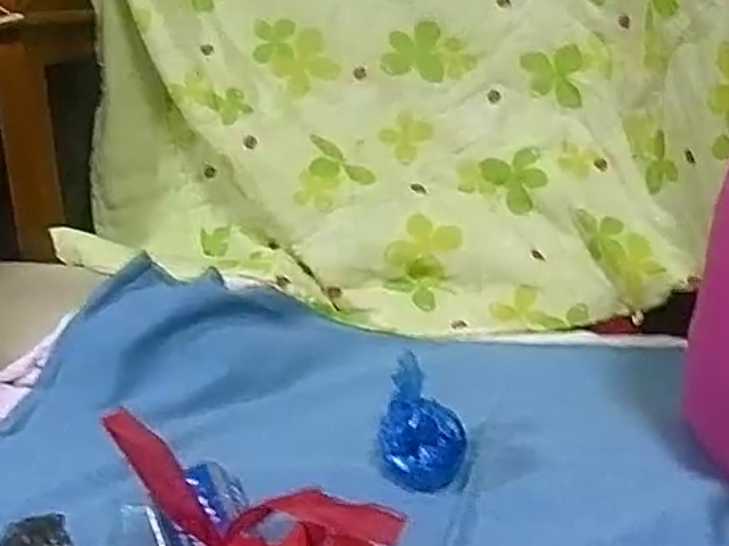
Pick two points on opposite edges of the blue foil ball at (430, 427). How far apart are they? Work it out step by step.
True span ≈ 6.9 cm
Edges: (382, 415), (468, 438)
Span in the image = sqrt((468 - 382)^2 + (438 - 415)^2) = 89 px
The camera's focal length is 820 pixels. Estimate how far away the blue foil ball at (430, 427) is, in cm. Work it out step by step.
Depth = focal length * true span / span in the image = 820 * 6.9 / 89 = 63.6 cm
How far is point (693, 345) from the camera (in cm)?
64.5
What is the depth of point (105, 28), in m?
1.171
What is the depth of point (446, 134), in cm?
110.6
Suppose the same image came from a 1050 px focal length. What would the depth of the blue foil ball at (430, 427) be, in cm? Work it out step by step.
Depth = focal length * true span / span in the image = 1050 * 6.9 / 89 = 81.4 cm
